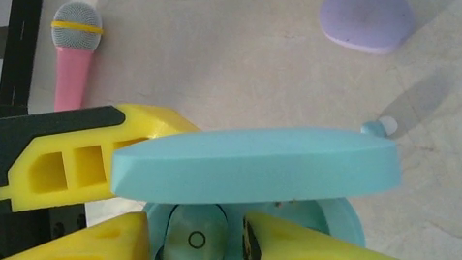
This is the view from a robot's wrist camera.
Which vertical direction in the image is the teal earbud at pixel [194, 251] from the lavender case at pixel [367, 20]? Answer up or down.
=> down
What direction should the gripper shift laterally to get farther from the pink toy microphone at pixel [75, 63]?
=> right
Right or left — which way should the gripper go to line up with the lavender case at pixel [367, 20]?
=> right
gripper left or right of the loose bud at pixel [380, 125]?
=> left
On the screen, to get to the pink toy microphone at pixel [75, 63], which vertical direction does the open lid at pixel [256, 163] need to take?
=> up
